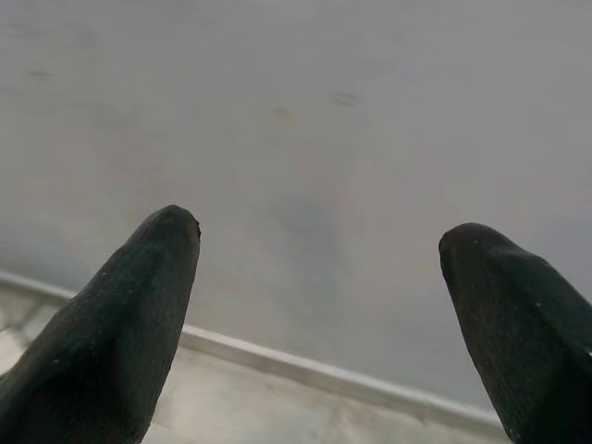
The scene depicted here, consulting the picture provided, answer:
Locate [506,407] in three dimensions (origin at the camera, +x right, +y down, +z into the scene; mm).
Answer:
(41, 36, 71)

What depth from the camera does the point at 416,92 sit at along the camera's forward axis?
0.34 meters

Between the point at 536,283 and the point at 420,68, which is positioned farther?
the point at 420,68

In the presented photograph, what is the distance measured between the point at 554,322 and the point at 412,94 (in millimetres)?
320

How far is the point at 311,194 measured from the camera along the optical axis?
46.2cm

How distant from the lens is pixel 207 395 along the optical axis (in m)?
0.83

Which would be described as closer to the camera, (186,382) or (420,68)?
(420,68)

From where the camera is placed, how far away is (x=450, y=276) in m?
0.10

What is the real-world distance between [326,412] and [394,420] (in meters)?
0.15

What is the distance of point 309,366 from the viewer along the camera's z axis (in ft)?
2.62

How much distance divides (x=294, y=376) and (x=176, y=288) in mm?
824

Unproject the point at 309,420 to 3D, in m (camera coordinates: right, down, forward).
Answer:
(0.031, 0.429, 0.802)

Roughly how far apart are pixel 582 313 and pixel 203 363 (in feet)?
2.97

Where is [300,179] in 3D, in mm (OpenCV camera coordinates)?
(6, -49, 451)

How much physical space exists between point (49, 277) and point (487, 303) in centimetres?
99.8

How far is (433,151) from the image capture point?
37.7 centimetres

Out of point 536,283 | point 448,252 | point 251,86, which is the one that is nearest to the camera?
point 536,283

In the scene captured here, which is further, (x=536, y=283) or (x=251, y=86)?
(x=251, y=86)

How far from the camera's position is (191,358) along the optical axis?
0.88 meters

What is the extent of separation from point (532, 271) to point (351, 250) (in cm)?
44.0

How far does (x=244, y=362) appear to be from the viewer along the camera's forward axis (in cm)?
85.2

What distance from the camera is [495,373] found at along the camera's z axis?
75 millimetres

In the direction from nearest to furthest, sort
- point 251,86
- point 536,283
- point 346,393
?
point 536,283
point 251,86
point 346,393
